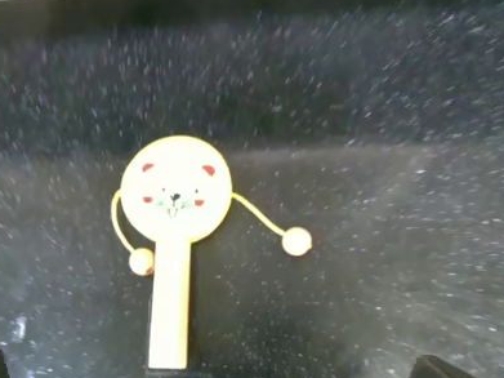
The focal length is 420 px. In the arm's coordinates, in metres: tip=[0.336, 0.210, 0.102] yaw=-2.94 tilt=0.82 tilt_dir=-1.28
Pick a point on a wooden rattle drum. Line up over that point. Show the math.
Wooden rattle drum: pixel (174, 194)
Spot straight below the gripper: (248, 338)
Gap right in the image ≈ -0.033 m
Gap up in the image ≈ 0.065 m
Image right, in the arm's axes = (cos(yaw), sin(yaw)) = (cos(-2.94), sin(-2.94)) = (-0.980, -0.200)
Image up, in the arm's axes = (-sin(yaw), cos(yaw)) = (0.200, -0.980)
Move = gap right × image right + gap up × image up = -0.033 × (-0.980, -0.200) + 0.065 × (0.200, -0.980) = (0.045, -0.057) m
New position = tip + move = (0.336, 0.210) + (0.045, -0.057) = (0.381, 0.153) m
Length of the move = √(0.045² + (-0.057)²) = 0.073 m
Lined up before the move (within 0.02 m)? 0.073 ≥ 0.02, so no
